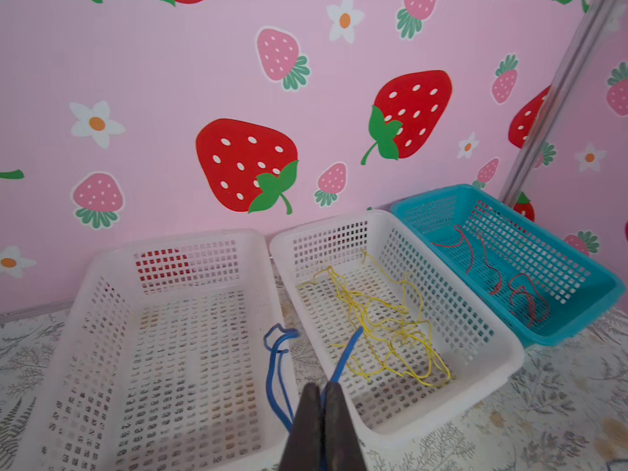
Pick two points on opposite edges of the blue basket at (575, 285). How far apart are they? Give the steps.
Physical size ≈ 36.1 cm
Opposite edges: (447, 187), (586, 326)
Size in pixels = sqrt((586 - 447)^2 + (326 - 187)^2) = 197 px
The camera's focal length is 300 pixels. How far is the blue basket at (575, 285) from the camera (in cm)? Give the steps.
Distance = focal length * physical size / size in pixels = 300 * 36.1 / 197 = 55.0 cm
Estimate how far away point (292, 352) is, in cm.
48.8
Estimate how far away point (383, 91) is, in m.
0.56
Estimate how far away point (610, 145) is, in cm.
62.9
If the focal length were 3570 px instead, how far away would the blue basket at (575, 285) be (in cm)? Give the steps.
Distance = focal length * physical size / size in pixels = 3570 * 36.1 / 197 = 654.2 cm
